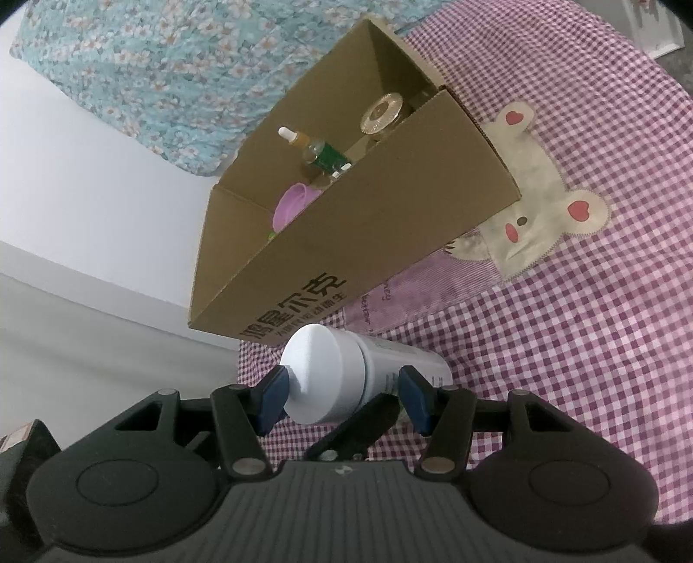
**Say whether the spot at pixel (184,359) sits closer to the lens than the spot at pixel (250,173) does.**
No

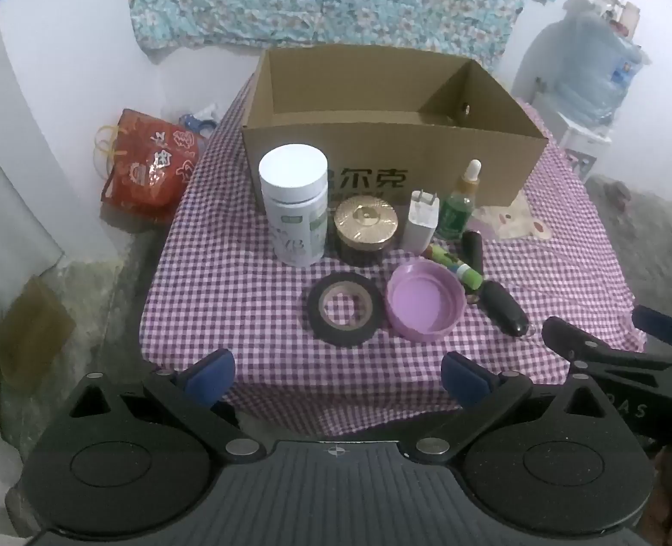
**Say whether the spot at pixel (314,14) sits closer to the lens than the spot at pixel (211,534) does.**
No

